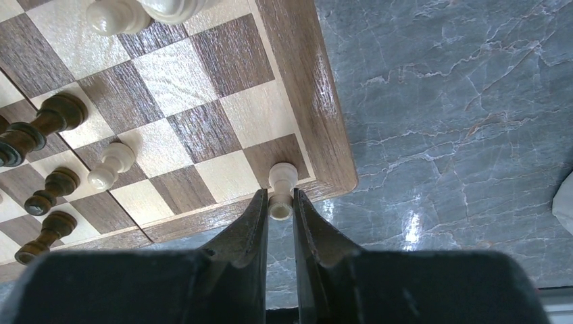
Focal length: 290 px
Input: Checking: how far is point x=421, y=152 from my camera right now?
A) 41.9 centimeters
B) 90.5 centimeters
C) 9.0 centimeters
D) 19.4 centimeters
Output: D
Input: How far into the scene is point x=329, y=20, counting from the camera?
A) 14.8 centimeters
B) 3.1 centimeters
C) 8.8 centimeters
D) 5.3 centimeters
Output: A
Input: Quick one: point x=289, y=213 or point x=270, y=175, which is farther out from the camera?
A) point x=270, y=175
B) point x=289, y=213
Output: A
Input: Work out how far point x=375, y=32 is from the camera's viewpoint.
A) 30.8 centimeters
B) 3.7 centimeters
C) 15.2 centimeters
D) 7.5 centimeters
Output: C
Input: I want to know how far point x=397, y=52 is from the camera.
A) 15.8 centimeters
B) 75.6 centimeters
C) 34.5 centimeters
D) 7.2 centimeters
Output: A
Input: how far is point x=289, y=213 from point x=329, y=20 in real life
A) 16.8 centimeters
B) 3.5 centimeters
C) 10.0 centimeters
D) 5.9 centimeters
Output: C
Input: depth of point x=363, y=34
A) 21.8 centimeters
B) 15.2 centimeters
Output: B
